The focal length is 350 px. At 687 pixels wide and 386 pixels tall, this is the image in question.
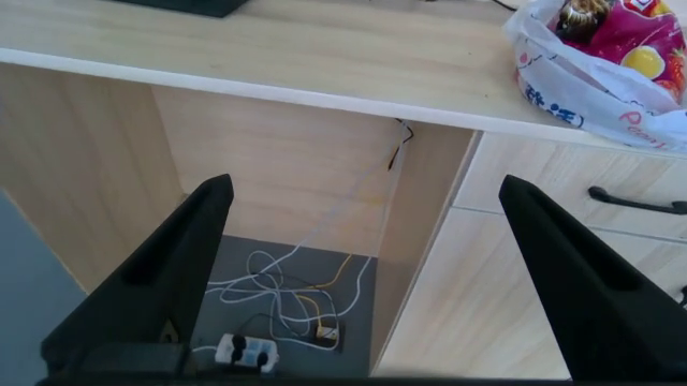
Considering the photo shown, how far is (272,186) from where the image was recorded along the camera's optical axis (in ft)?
3.724

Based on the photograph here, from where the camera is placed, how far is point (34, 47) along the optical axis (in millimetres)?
428

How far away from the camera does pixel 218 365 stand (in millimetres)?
1023

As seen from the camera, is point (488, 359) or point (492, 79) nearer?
point (492, 79)

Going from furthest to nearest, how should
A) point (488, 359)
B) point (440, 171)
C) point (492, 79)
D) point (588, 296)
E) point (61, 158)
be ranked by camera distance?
1. point (488, 359)
2. point (61, 158)
3. point (440, 171)
4. point (492, 79)
5. point (588, 296)

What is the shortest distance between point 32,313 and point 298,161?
3.165ft

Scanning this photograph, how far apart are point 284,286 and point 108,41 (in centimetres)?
92.5

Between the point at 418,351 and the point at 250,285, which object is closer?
the point at 418,351

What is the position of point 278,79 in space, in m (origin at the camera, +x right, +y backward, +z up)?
(-0.082, -0.422, 0.148)

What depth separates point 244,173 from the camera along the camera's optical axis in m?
1.105

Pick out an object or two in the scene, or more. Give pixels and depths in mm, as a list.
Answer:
- bag (581, 80): 376 mm

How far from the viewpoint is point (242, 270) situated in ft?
4.090

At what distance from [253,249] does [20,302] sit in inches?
28.89

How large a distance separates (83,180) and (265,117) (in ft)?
1.477

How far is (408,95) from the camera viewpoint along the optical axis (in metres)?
0.419

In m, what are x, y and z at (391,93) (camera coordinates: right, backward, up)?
(0.054, -0.420, 0.130)

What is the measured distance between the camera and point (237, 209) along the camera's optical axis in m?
1.230

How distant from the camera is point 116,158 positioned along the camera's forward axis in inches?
33.36
